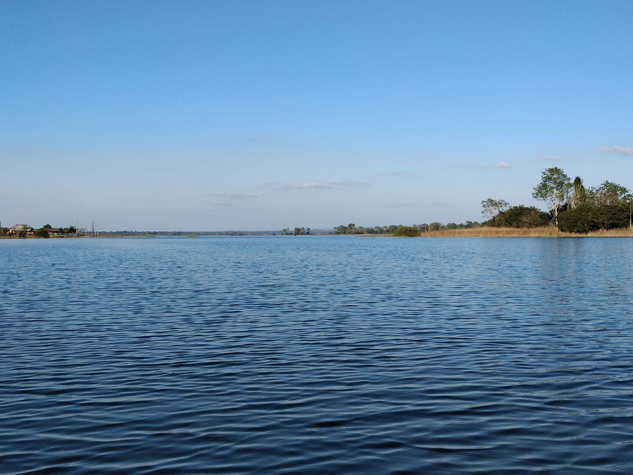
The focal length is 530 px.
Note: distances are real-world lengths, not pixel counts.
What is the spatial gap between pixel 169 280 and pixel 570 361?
22322 mm

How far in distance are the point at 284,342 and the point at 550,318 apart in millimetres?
8108

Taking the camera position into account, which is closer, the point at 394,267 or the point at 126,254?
the point at 394,267

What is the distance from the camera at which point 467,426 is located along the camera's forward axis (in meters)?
6.83

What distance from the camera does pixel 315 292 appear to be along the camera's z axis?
73.2 feet

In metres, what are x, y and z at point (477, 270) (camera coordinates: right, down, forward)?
(9.68, 2.00, 31.68)

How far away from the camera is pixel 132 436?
6.79 meters

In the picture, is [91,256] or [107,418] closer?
[107,418]

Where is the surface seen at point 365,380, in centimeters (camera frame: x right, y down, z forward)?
(85, 249, 924)

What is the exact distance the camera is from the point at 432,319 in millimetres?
15445

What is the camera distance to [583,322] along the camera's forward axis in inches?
575

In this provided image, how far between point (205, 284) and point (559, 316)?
53.8ft

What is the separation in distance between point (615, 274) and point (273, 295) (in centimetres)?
1861

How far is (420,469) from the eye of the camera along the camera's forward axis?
5614 millimetres

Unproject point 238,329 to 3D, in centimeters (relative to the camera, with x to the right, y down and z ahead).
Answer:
(-209, 246, 1442)

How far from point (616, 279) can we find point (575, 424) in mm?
21620

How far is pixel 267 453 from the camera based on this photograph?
612cm

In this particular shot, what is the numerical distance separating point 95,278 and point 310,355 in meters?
22.5

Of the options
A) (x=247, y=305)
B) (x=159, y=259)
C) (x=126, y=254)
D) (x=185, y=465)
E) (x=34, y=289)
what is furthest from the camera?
(x=126, y=254)

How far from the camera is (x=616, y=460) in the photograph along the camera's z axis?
5758 mm

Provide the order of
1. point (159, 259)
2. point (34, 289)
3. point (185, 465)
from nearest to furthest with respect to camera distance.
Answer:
point (185, 465) → point (34, 289) → point (159, 259)

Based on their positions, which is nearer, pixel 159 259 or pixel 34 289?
pixel 34 289

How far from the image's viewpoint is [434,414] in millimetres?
7376
